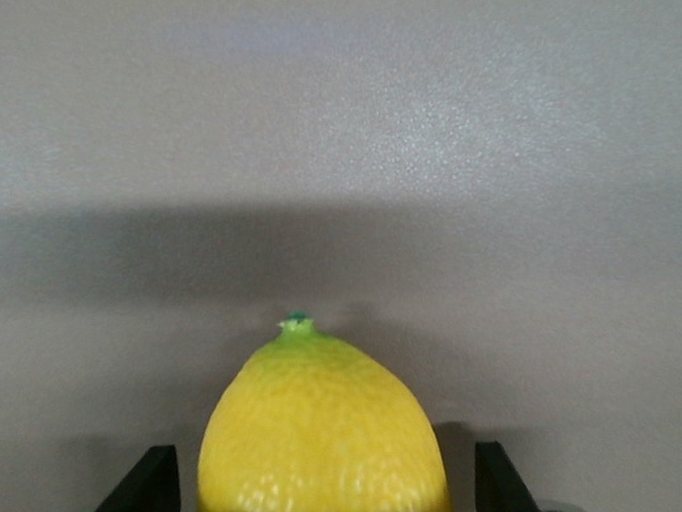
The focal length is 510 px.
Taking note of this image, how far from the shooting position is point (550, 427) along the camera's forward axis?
6.06 inches

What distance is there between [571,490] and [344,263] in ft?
0.339

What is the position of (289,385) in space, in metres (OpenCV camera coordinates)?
(-0.012, 0.030, 0.118)

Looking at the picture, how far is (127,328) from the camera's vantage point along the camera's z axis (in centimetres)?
15.5

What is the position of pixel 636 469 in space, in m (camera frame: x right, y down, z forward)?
(0.094, 0.068, 0.155)

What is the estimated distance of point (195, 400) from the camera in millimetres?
157

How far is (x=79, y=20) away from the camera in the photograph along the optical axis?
0.143 m

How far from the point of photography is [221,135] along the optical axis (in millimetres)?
146

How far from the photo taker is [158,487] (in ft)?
0.442

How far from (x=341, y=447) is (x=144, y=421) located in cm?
8.1

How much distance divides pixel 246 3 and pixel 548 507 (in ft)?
0.583

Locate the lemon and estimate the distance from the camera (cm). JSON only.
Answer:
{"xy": [323, 461], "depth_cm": 10.6}

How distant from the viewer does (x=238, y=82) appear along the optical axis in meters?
0.144

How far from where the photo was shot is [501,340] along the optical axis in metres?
0.151

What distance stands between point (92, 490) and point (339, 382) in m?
0.101
